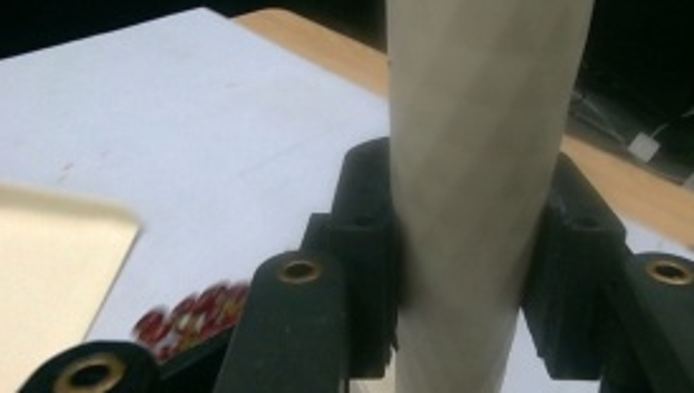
<question>Is it more than 6.9 in from the camera to the beads at [188, 320]?</question>
<answer>yes</answer>
<question>How far back from the spot at [619, 371] is the spot at [672, 224] along the optical axis? Measure in inches.</question>
<answer>11.9 in, approximately.</answer>
<question>Camera distance of the spot at [561, 229]? Measure in inches.</question>
<answer>2.9 in.</answer>
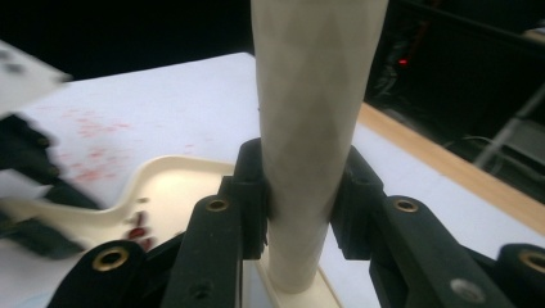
<question>Is it more than 6 in from the camera to the dustpan at [172, 186]?</question>
<answer>yes</answer>
<question>How far back from the spot at [429, 176] is the spot at [516, 182] along the optical axis? Measure in inches.</question>
<answer>44.8 in, approximately.</answer>
<question>Camera distance of the spot at [432, 195]? Measure in inches.</question>
<answer>12.2 in.</answer>
